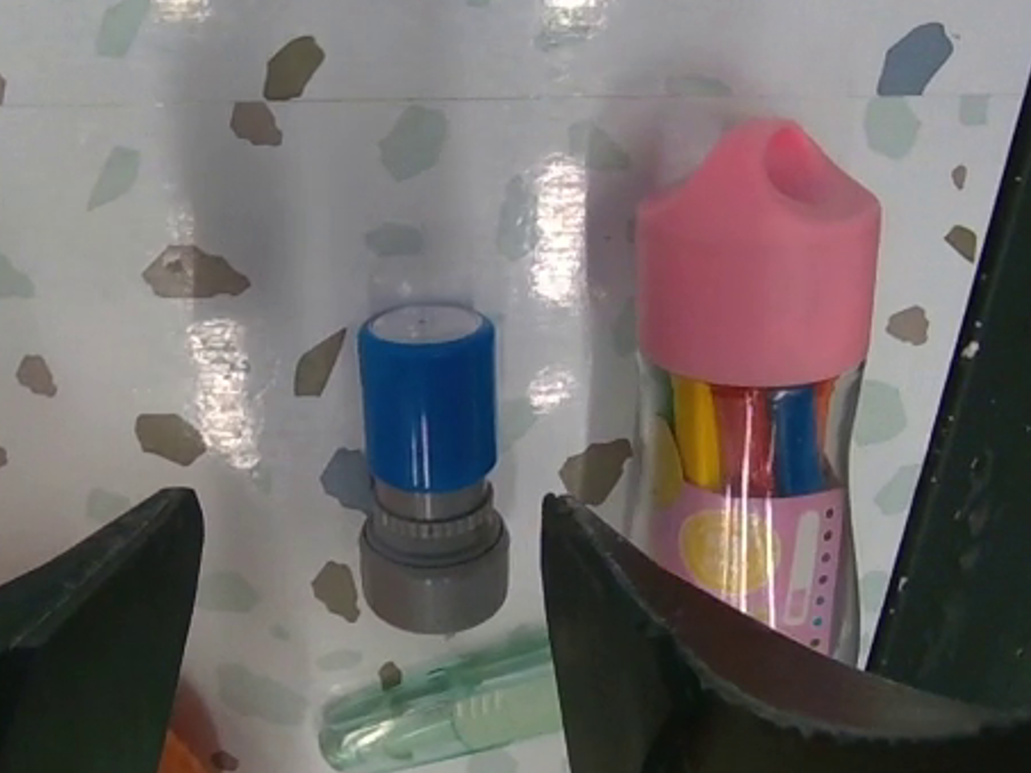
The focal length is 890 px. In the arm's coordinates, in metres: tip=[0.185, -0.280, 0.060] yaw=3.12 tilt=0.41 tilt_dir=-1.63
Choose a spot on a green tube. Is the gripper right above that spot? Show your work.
Green tube: pixel (490, 699)
Going straight down, the gripper lands at: (370, 425)
Error right in the picture ≈ 0.029 m
Error up in the picture ≈ -0.085 m
Picture right, in the arm's axes = (cos(yaw), sin(yaw)) = (cos(3.12), sin(3.12)) = (-1.000, 0.022)
Picture up, in the arm's axes = (-sin(yaw), cos(yaw)) = (-0.022, -1.000)
Move = error right · picture right + error up · picture up = 0.029 · (-1.000, 0.022) + (-0.085) · (-0.022, -1.000) = (-0.027, 0.086) m
Target = tip + move = (0.185, -0.280) + (-0.027, 0.086) = (0.158, -0.194) m
Distance to move = √((-0.027)² + 0.086²) = 0.090 m
Lined up (within 0.02 m)? 0.090 ≥ 0.02, so no
